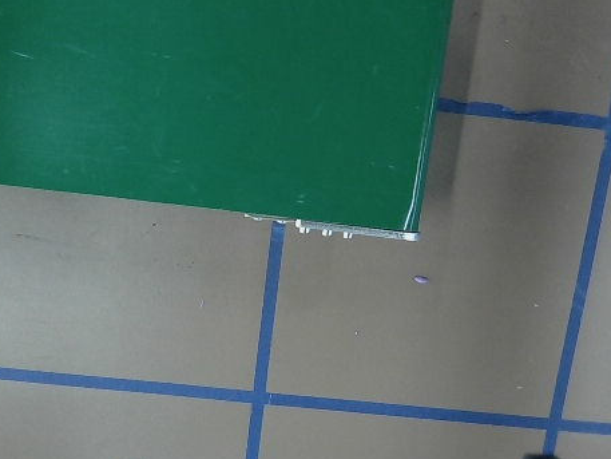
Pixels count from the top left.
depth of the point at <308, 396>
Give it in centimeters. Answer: About 48.8 centimeters from the camera.
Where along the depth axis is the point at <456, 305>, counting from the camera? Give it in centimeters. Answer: About 48.1 centimeters from the camera.
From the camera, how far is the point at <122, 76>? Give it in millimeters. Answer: Maybe 374 millimeters.
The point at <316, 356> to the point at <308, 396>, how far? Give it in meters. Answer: roughly 0.034 meters
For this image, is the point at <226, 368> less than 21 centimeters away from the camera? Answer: no
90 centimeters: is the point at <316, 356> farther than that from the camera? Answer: no
